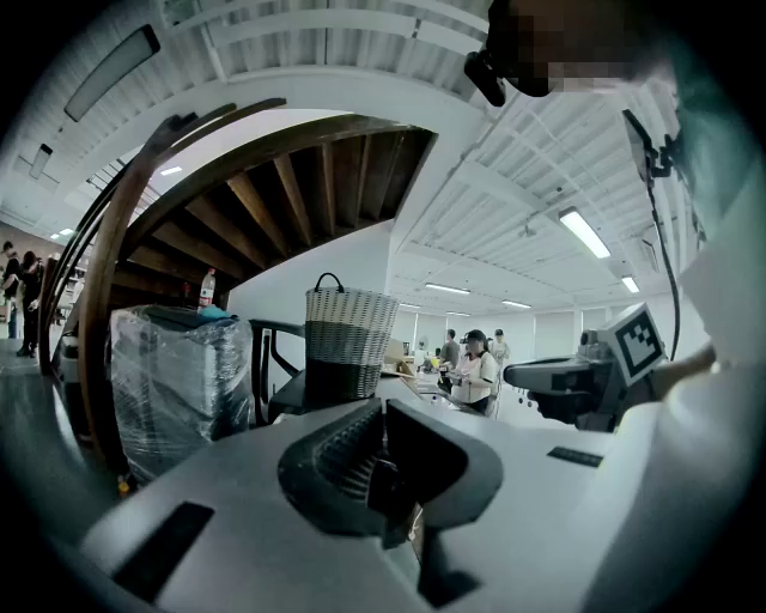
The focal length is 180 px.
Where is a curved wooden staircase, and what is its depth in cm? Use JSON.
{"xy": [304, 186], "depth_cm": 117.1}
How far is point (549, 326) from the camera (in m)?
4.30
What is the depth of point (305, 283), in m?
1.92
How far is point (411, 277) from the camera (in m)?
4.29
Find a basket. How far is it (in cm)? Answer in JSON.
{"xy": [350, 325], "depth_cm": 66.0}
